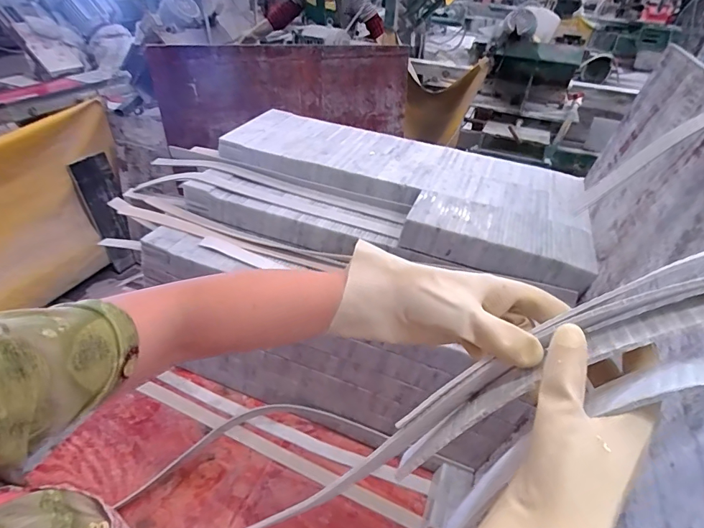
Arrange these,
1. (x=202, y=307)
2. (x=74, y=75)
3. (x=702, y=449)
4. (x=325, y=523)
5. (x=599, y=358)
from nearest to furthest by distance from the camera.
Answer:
(x=599, y=358), (x=202, y=307), (x=702, y=449), (x=325, y=523), (x=74, y=75)

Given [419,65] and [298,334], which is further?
[419,65]

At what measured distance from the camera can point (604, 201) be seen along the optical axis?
87.7cm

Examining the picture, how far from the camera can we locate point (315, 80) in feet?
5.364

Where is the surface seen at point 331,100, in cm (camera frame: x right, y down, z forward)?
(-8.2, -67.2, 167.4)

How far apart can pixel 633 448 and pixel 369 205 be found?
0.851 m

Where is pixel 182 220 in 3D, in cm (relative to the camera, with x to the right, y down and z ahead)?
(-44.1, -11.4, 108.9)

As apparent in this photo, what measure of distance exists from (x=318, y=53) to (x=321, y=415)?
130.5 centimetres

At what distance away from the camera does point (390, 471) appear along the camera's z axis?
3.549ft

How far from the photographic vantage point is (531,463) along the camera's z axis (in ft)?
0.884

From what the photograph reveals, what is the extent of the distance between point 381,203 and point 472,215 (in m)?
0.246

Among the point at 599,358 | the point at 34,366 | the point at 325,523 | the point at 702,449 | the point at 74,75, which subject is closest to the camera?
the point at 34,366

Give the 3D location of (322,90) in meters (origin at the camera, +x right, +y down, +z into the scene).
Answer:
(-0.115, -0.703, 1.642)

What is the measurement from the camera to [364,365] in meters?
0.947

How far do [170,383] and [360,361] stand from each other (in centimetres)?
65.1

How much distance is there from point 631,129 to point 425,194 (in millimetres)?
487

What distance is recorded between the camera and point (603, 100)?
2198mm

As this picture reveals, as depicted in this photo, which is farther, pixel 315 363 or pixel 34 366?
pixel 315 363

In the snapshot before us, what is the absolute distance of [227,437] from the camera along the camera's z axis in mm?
1123

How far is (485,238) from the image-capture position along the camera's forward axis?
0.840 meters

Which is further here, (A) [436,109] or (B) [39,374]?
(A) [436,109]

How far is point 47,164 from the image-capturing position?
1.555 meters

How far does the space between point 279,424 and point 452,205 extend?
0.759 metres
